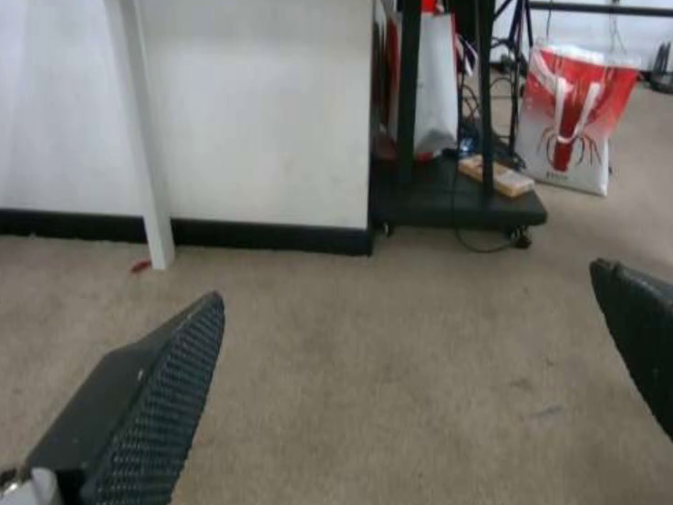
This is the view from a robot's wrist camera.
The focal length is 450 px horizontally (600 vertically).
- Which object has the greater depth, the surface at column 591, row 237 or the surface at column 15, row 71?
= surface at column 591, row 237
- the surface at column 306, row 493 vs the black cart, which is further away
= black cart
